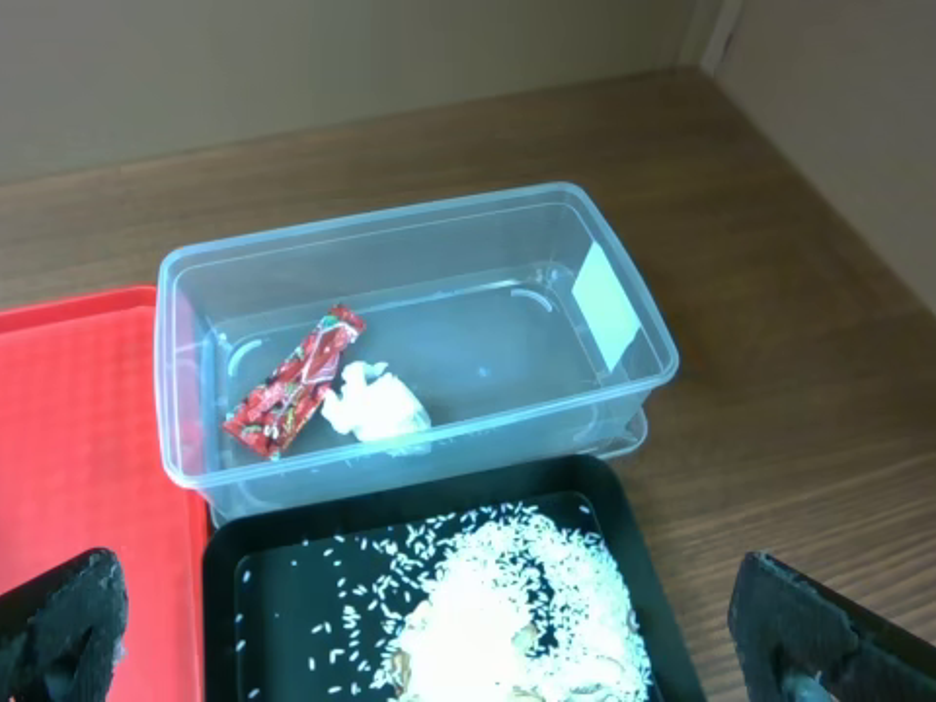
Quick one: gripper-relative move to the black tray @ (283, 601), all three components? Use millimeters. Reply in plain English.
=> Move the gripper 93 mm left, 243 mm down and 227 mm forward.
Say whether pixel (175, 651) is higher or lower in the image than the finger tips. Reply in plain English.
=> Pixel (175, 651) is lower in the image.
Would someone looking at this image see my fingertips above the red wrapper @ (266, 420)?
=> No.
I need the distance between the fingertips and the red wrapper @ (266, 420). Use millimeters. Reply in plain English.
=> The fingertips are 381 mm from the red wrapper @ (266, 420).
